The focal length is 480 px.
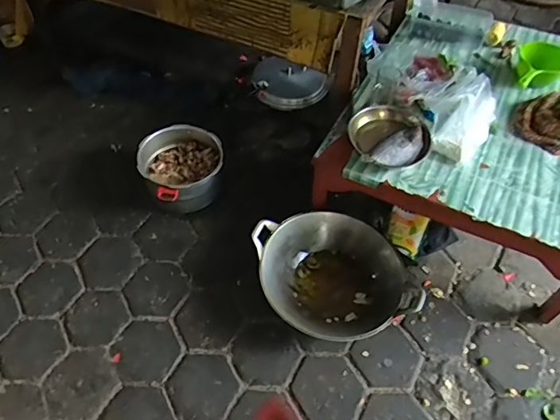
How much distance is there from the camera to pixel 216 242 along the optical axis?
1.595m

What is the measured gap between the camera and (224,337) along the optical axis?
1434 mm

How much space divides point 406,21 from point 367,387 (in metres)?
1.303

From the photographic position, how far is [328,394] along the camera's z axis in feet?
4.397

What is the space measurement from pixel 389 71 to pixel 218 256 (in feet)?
2.578

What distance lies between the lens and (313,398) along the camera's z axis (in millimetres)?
1334

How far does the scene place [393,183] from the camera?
1.366 metres

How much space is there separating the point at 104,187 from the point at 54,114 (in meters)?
0.473

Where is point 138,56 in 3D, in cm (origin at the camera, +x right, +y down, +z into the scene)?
(-61.1, -65.9, 204.0)

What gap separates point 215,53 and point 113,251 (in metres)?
0.882

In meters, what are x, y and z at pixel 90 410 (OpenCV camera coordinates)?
(-0.515, 0.545, 1.278)

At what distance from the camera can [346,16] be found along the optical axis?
1.404 meters

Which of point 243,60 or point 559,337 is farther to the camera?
point 243,60

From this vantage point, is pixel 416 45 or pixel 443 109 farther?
pixel 416 45

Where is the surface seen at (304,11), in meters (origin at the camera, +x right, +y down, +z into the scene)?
(0.069, -0.578, 1.414)

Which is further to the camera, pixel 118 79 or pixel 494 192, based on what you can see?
pixel 118 79

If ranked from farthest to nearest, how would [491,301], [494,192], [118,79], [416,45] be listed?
[118,79] → [416,45] → [491,301] → [494,192]

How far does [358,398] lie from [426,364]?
22.8cm

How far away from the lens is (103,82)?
2121 mm

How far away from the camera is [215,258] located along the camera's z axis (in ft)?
5.145

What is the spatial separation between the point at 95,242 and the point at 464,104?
1217 millimetres

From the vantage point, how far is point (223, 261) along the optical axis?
5.126 feet

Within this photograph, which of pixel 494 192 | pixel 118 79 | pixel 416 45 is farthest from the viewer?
pixel 118 79
